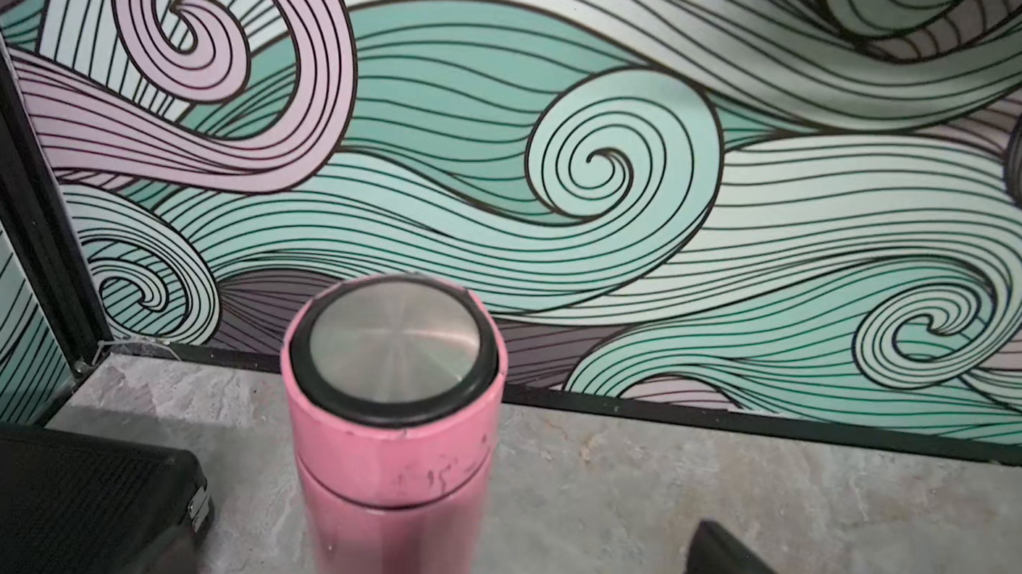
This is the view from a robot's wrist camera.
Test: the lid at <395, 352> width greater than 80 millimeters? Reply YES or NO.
NO.
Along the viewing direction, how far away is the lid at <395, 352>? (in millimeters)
About 136 millimeters.
